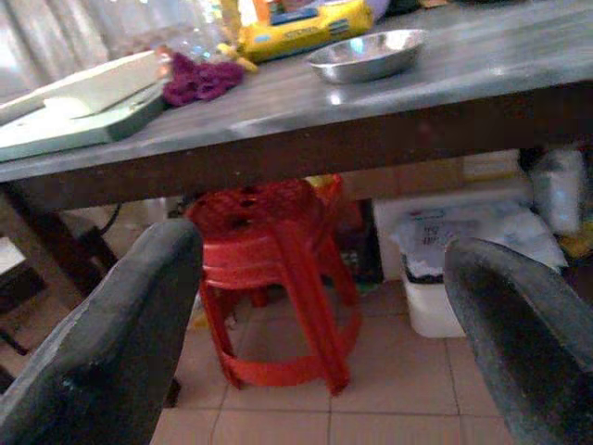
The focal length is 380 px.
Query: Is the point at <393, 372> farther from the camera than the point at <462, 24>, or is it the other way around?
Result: the point at <393, 372>
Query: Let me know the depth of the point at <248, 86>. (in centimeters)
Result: 55.0 centimeters
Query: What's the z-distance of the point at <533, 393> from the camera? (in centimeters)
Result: 6.7 centimeters
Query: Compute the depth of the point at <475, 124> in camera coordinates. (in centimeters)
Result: 37.0 centimeters
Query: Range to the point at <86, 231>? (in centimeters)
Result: 89.7 centimeters
